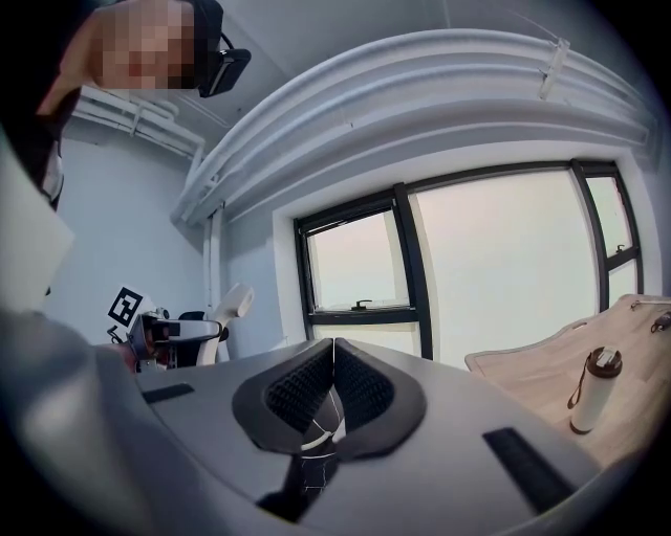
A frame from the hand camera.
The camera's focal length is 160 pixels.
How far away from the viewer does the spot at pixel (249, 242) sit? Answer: approximately 132.0 cm
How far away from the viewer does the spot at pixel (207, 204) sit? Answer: approximately 116.2 cm
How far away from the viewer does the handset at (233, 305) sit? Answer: approximately 23.7 cm
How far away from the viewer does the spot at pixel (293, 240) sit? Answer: approximately 136.9 cm
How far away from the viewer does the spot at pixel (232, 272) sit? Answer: approximately 144.2 cm
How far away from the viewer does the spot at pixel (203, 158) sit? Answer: approximately 123.6 cm
